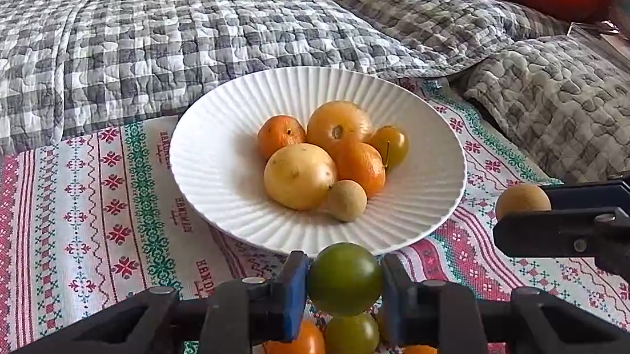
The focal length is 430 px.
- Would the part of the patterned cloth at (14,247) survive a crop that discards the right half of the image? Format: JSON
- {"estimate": "yes"}
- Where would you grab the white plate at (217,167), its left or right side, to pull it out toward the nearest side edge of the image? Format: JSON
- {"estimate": "left"}
